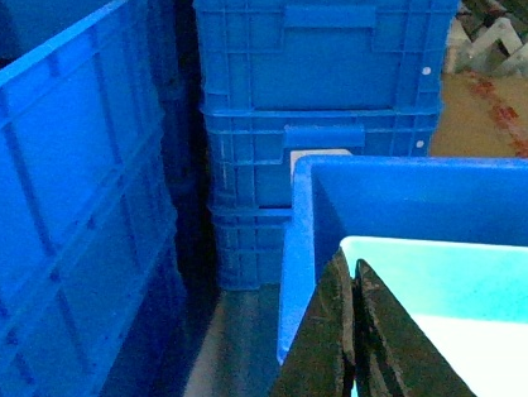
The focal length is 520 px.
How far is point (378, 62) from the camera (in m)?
0.624
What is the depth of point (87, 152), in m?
0.457
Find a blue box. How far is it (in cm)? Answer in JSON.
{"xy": [282, 47], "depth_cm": 59.9}
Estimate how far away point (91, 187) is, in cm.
47.2
